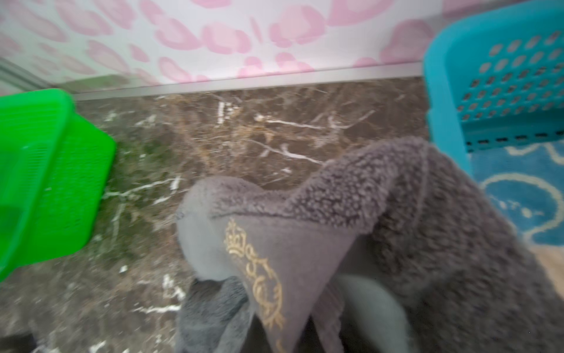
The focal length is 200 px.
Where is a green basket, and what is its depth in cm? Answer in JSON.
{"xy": [57, 153], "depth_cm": 26.9}
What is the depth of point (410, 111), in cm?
23.6
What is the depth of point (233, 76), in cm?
33.7
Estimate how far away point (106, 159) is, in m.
0.350
